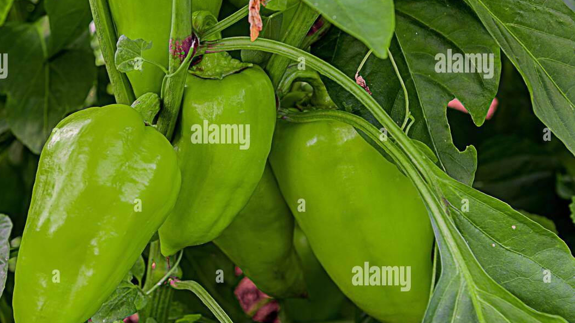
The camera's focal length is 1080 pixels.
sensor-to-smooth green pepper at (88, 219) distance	0.428 m
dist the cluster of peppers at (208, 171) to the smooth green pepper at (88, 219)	0.060 m
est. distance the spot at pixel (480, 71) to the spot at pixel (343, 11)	0.149 m
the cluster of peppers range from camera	0.461 m
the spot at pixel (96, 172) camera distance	0.427 m
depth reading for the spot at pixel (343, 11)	0.388 m
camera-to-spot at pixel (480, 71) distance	0.513 m
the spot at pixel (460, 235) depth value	0.453 m
